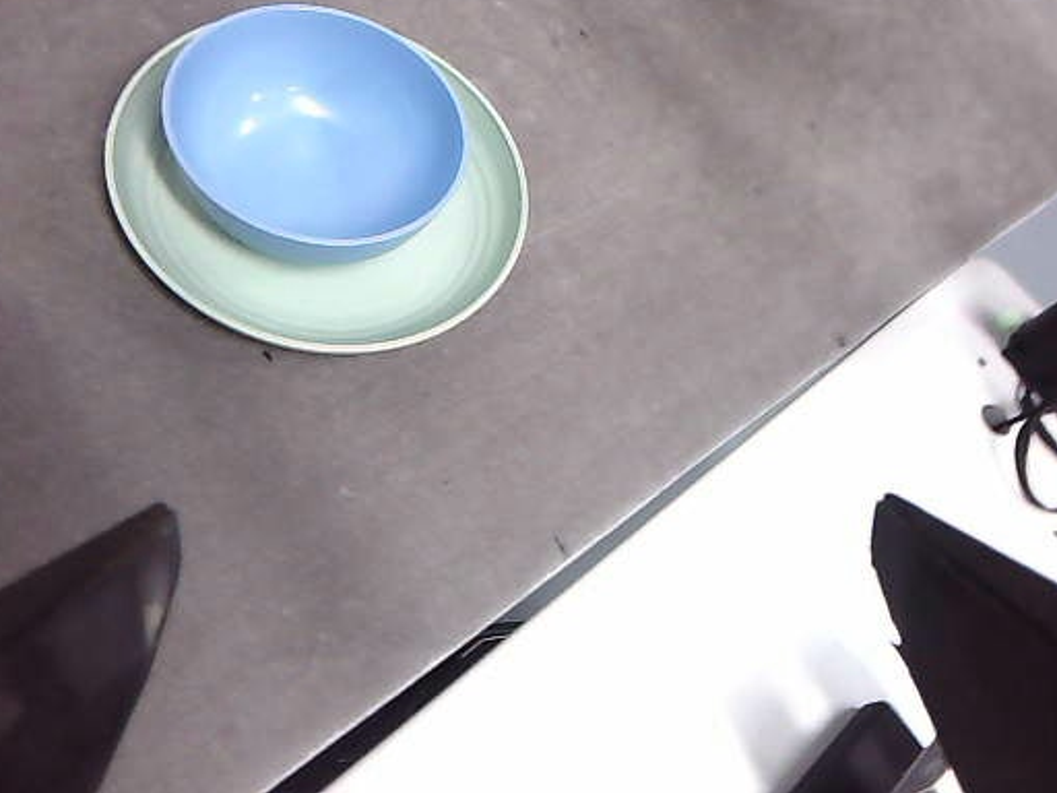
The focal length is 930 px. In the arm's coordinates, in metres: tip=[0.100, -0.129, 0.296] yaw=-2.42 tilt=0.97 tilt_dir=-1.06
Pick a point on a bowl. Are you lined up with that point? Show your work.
Bowl: at (312, 127)
Where the gripper would land if lowered vertically: (314, 782)
Error right in the image ≈ -0.040 m
Error up in the image ≈ 0.296 m
Image right, in the arm's axes = (cos(yaw), sin(yaw)) = (cos(-2.42), sin(-2.42)) = (-0.751, -0.661)
Image up, in the arm's axes = (-sin(yaw), cos(yaw)) = (0.661, -0.751)
Move = error right * image right + error up * image up = -0.040 * (-0.751, -0.661) + 0.296 * (0.661, -0.751) = (0.226, -0.196) m
Target = tip + move = (0.100, -0.129) + (0.226, -0.196) = (0.326, -0.325) m
Length of the move = sqrt(0.226^2 + (-0.196)^2) = 0.299 m
Lined up (within 0.02 m)? 0.299 >= 0.02, so no
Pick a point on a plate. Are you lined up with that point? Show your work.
Plate: at (393, 275)
Where the gripper would land if lowered vertically: (314, 782)
Error right in the image ≈ 0.009 m
Error up in the image ≈ 0.219 m
Image right, in the arm's axes = (cos(yaw), sin(yaw)) = (cos(-2.42), sin(-2.42)) = (-0.751, -0.661)
Image up, in the arm's axes = (-sin(yaw), cos(yaw)) = (0.661, -0.751)
Move = error right * image right + error up * image up = 0.009 * (-0.751, -0.661) + 0.219 * (0.661, -0.751) = (0.138, -0.170) m
Target = tip + move = (0.100, -0.129) + (0.138, -0.170) = (0.238, -0.299) m
Length of the move = sqrt(0.138^2 + (-0.170)^2) = 0.219 m
Lined up (within 0.02 m)? 0.219 >= 0.02, so no
